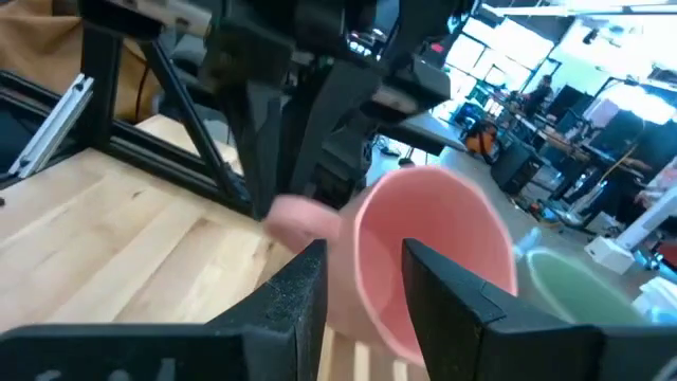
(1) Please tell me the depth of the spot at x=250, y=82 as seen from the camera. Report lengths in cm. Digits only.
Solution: 15.2
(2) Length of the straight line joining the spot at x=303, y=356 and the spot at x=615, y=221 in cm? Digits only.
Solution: 485.1
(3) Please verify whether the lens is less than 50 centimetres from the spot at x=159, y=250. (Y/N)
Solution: Y
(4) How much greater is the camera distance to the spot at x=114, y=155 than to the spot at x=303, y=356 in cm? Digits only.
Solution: 45.0
